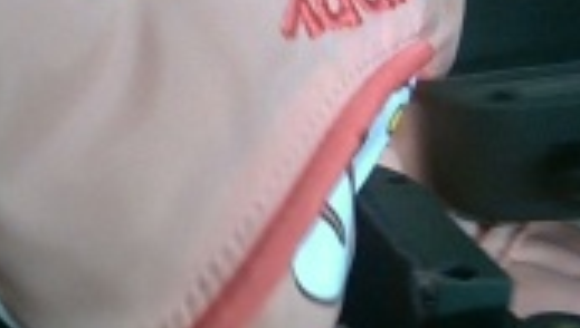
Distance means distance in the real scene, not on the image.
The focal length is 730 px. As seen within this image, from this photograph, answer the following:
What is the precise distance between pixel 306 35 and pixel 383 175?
2.0 centimetres

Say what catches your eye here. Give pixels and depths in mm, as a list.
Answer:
- glove (102, 48): 69 mm

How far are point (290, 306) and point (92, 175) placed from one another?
0.081ft

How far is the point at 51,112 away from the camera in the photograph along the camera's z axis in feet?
0.22

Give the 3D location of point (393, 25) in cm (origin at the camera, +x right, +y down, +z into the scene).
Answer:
(1.4, -1.9, 10.8)

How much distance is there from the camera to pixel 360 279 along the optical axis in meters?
0.09

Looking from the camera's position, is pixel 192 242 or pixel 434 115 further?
pixel 434 115

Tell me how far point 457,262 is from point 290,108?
0.02 metres

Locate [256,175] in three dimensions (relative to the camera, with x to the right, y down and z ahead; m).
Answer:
(-0.004, 0.001, 0.076)

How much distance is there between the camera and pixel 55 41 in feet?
0.22

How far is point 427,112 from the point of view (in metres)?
0.12

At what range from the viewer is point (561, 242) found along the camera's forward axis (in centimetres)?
12.4

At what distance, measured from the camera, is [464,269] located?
0.08 metres

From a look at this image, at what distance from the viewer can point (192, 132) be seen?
0.239 ft

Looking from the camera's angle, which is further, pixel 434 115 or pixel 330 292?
pixel 434 115

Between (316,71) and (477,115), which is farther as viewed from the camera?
(477,115)

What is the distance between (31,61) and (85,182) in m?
0.01

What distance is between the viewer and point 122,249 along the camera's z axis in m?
0.07
